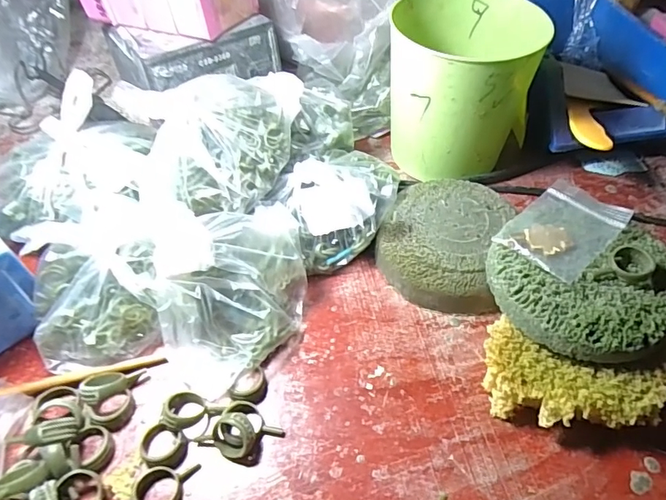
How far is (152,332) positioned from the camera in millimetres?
298

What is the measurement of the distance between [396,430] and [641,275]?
6.24 inches

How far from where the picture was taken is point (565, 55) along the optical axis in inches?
18.40

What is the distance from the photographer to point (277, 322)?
29.6cm

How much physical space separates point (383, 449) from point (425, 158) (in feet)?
0.73

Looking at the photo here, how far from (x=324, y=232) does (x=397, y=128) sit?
0.427 ft

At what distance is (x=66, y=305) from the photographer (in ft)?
0.92

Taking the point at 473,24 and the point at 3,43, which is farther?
the point at 3,43

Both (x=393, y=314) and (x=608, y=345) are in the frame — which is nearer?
(x=608, y=345)

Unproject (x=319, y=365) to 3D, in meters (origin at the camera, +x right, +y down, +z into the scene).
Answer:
(-0.008, 0.073, 0.292)

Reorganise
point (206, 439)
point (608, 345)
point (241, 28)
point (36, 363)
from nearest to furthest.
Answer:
point (608, 345), point (206, 439), point (36, 363), point (241, 28)

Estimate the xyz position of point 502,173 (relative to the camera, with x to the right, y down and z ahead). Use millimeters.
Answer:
(147, -66, 394)

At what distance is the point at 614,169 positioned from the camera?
398 mm

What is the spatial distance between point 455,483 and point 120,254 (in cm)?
23.6

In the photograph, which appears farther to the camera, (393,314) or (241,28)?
(241,28)

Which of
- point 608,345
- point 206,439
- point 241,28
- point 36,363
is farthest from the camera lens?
point 241,28

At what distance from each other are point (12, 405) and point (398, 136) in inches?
12.86

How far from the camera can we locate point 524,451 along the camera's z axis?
25.6 centimetres

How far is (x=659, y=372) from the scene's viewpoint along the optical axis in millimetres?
243

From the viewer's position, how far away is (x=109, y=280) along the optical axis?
11.22 inches

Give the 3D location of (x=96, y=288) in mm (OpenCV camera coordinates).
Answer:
(-142, 23, 285)

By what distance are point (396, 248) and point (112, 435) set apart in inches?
7.97

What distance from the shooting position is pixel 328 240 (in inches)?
12.77
